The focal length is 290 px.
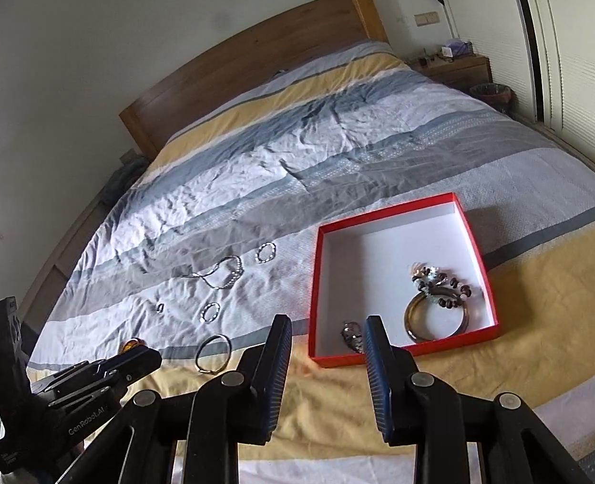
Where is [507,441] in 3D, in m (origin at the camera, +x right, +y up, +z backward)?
(0.049, -0.048, -0.045)

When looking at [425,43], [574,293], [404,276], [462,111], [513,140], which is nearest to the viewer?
[574,293]

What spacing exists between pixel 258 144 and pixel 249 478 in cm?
101.5

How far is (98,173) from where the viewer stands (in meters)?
1.910

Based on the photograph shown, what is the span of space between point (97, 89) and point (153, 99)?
52.7cm

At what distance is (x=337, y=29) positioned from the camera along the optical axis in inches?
56.23

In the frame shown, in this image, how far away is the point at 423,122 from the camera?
0.640 meters

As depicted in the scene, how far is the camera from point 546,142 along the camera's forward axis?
400mm

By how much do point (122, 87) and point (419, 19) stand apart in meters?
2.078

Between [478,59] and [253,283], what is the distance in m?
1.716

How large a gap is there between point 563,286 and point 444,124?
0.489 metres

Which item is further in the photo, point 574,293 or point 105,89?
point 105,89

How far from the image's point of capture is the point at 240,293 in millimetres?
472

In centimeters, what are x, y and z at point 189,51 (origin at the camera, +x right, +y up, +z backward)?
(-73.5, 123.1, -153.1)

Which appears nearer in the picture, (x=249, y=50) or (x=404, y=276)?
(x=404, y=276)

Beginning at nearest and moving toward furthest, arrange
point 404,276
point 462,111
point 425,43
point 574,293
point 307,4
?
point 574,293 → point 404,276 → point 462,111 → point 307,4 → point 425,43

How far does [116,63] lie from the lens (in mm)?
1505

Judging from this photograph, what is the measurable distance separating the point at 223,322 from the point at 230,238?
0.217 meters

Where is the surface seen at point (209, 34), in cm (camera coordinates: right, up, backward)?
(-59.8, 130.9, -147.1)

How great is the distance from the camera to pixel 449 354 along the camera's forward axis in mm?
257

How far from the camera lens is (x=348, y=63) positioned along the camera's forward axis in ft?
4.188

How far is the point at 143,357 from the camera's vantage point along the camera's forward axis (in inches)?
8.21

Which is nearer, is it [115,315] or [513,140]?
[513,140]
